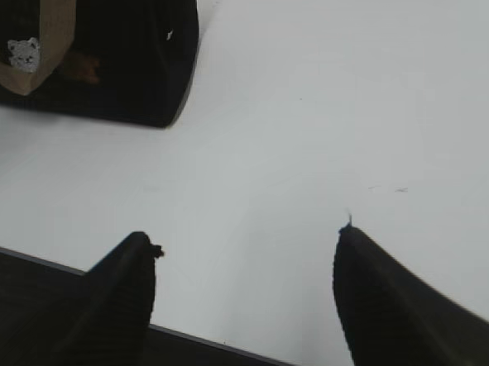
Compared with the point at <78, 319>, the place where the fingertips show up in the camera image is higher.
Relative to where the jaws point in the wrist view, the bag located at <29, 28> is 5 centimeters up.
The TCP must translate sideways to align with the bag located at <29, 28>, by 17 centimeters to the left.
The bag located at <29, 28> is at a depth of 34 centimeters.
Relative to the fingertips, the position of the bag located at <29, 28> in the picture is higher.
